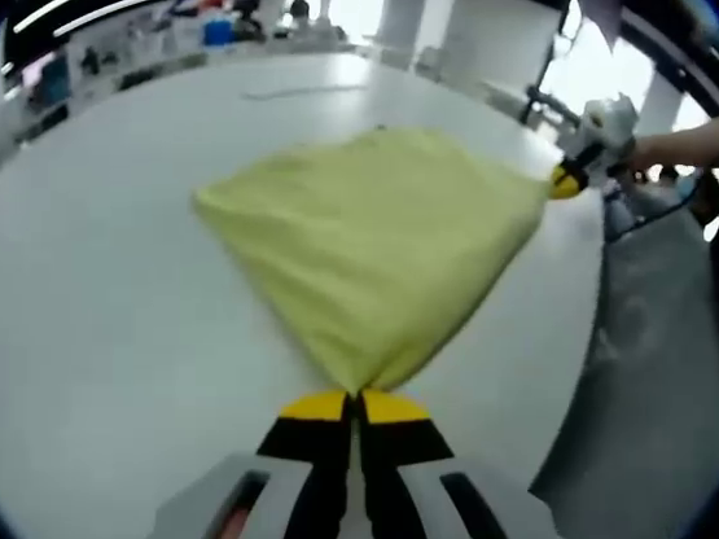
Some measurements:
- Find which of pixel (422,341) and pixel (364,149) lies farther from the camera.
- Pixel (364,149).
- Which is farther from the spot the photo was taken from, pixel (512,117) or pixel (399,56)?
- Pixel (399,56).
- In this photo, does pixel (176,244) lie less than 30 centimetres from the point the shot was taken from? (yes/no)
- Yes.
- Depth of pixel (171,148) from the viewer?
- 25.7 centimetres.
- Is pixel (412,289) nearer than 30 centimetres to the camera or not? (yes/no)
- Yes.
